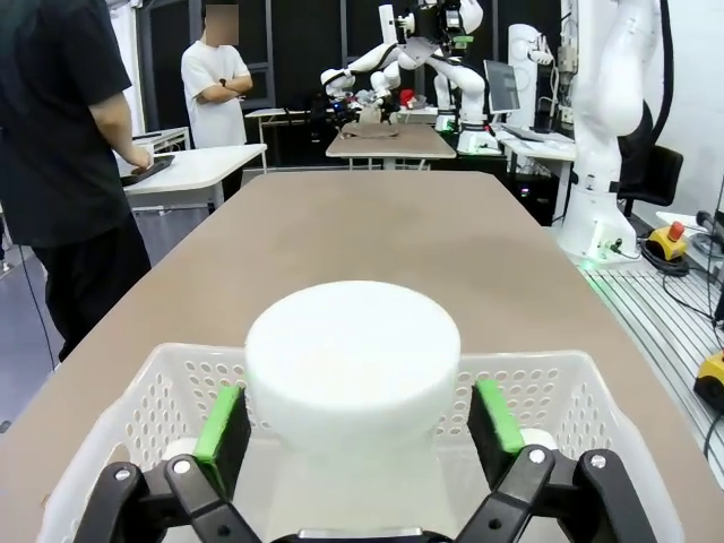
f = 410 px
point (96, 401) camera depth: 0.295 meters
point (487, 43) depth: 3.968 meters
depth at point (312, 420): 0.094 meters
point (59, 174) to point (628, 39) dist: 1.243 meters
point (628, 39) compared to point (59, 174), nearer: Point (628, 39)
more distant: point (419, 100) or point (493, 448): Point (419, 100)
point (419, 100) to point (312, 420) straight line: 4.362 meters
